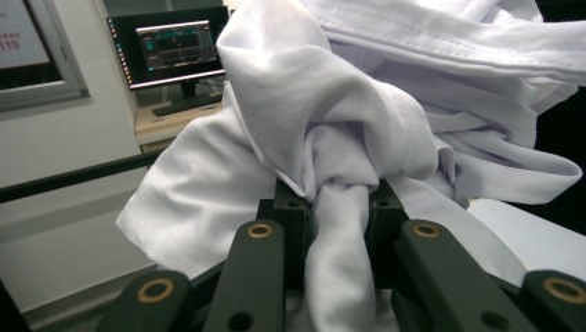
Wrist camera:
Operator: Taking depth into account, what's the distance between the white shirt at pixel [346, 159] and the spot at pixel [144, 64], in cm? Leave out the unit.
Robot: 158.2
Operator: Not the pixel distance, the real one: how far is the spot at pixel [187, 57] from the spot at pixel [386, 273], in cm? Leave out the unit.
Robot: 162.9
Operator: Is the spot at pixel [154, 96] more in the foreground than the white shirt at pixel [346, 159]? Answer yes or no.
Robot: no
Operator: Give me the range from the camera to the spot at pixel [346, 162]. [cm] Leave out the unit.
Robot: 8.7
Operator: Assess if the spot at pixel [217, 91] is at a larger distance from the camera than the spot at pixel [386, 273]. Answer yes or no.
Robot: yes
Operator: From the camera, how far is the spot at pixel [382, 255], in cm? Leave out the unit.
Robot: 8.1
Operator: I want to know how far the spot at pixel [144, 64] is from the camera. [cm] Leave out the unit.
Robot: 141.1
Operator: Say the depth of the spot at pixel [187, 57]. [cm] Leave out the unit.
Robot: 150.0
